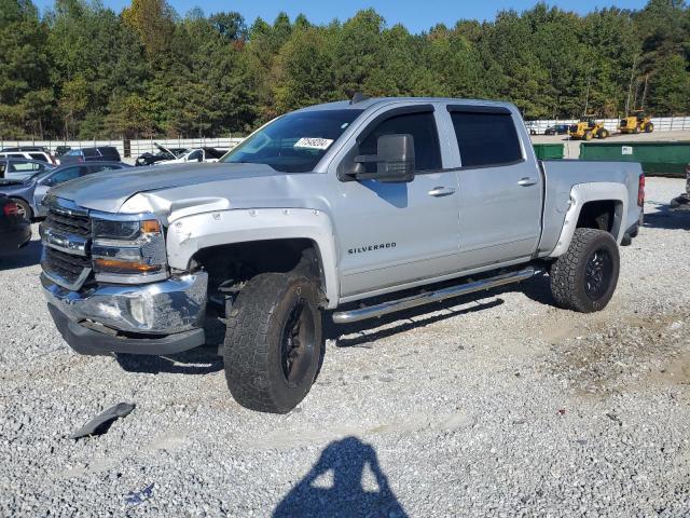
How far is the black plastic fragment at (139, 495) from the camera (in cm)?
314.4
